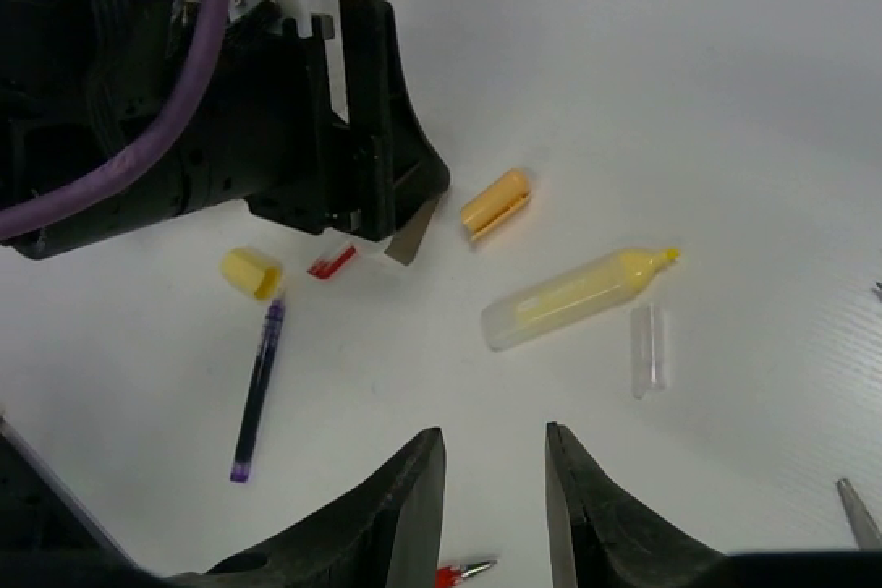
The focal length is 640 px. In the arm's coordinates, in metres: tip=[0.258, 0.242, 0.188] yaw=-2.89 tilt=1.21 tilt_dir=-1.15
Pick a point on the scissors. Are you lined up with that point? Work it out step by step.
Scissors: pixel (863, 527)
Going straight down, the gripper lands at: (650, 496)
Gap right in the picture ≈ 0.084 m
Gap up in the picture ≈ -0.016 m
Picture right, in the arm's axes = (cos(yaw), sin(yaw)) = (cos(-2.89), sin(-2.89)) = (-0.969, -0.249)
Picture up, in the arm's axes = (-sin(yaw), cos(yaw)) = (0.249, -0.969)
Move = gap right × picture right + gap up × picture up = 0.084 × (-0.969, -0.249) + (-0.016) × (0.249, -0.969) = (-0.085, -0.005) m
New position = tip + move = (0.258, 0.242) + (-0.085, -0.005) = (0.173, 0.237) m
Distance to move = √((-0.085)² + (-0.005)²) = 0.085 m
Lined up (within 0.02 m)? 0.085 ≥ 0.02, so no
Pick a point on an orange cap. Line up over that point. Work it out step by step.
Orange cap: pixel (507, 195)
Going straight down, the gripper lands at: (650, 496)
Gap right in the picture ≈ -0.059 m
Gap up in the picture ≈ 0.155 m
Picture right, in the arm's axes = (cos(yaw), sin(yaw)) = (cos(-2.89), sin(-2.89)) = (-0.969, -0.249)
Picture up, in the arm's axes = (-sin(yaw), cos(yaw)) = (0.249, -0.969)
Move = gap right × picture right + gap up × picture up = -0.059 × (-0.969, -0.249) + 0.155 × (0.249, -0.969) = (0.096, -0.136) m
New position = tip + move = (0.258, 0.242) + (0.096, -0.136) = (0.354, 0.106) m
Distance to move = √(0.096² + (-0.136)²) = 0.166 m
Lined up already (within 0.02 m)? 0.166 ≥ 0.02, so no
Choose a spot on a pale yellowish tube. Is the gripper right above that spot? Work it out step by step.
Pale yellowish tube: pixel (615, 279)
Going straight down, the gripper lands at: (650, 496)
Gap right in the picture ≈ -0.007 m
Gap up in the picture ≈ 0.101 m
Picture right, in the arm's axes = (cos(yaw), sin(yaw)) = (cos(-2.89), sin(-2.89)) = (-0.969, -0.249)
Picture up, in the arm's axes = (-sin(yaw), cos(yaw)) = (0.249, -0.969)
Move = gap right × picture right + gap up × picture up = -0.007 × (-0.969, -0.249) + 0.101 × (0.249, -0.969) = (0.032, -0.096) m
New position = tip + move = (0.258, 0.242) + (0.032, -0.096) = (0.290, 0.146) m
Distance to move = √(0.032² + (-0.096)²) = 0.101 m
Lined up (within 0.02 m)? 0.101 ≥ 0.02, so no
